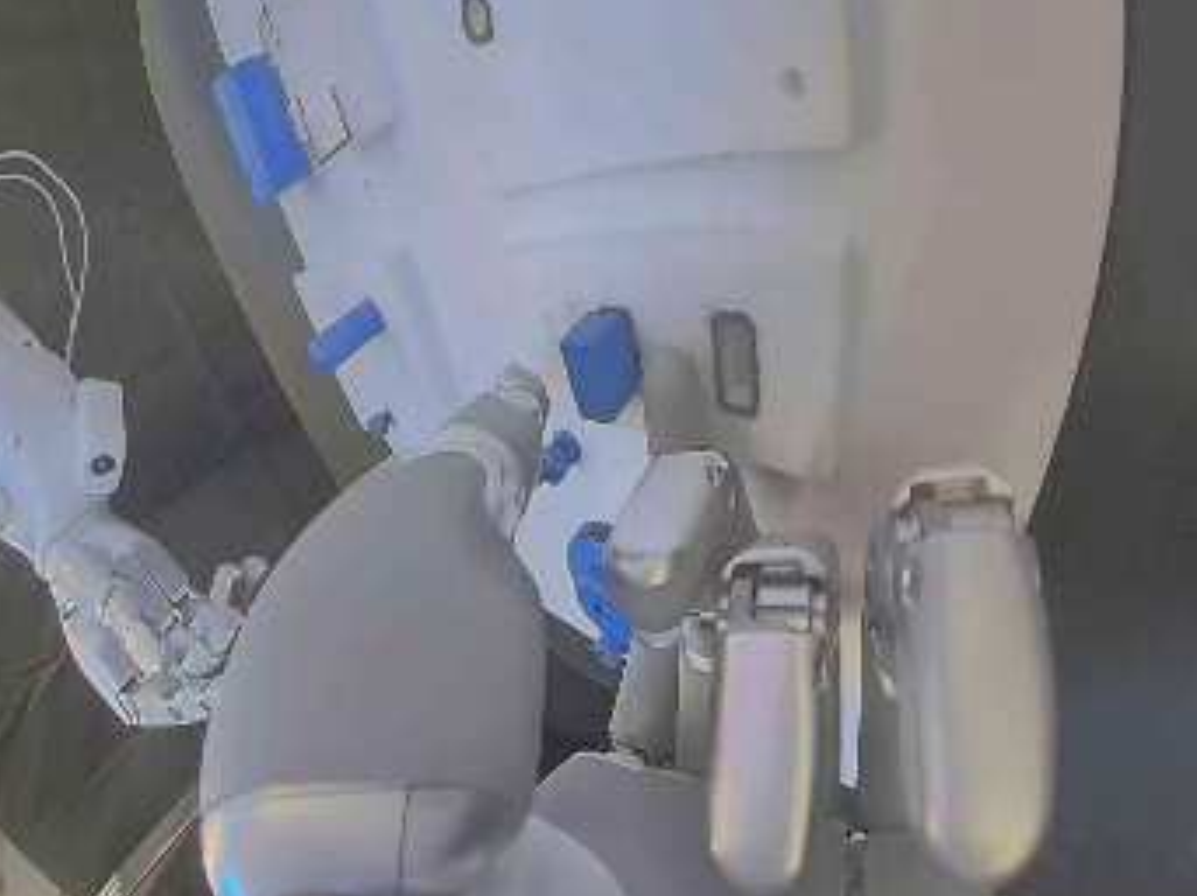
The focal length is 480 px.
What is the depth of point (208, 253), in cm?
74.5
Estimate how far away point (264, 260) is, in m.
0.35
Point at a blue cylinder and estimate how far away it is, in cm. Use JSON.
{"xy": [358, 327], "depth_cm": 20.5}
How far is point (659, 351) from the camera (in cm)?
12.4
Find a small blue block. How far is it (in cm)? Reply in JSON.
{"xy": [603, 362], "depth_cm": 12.2}
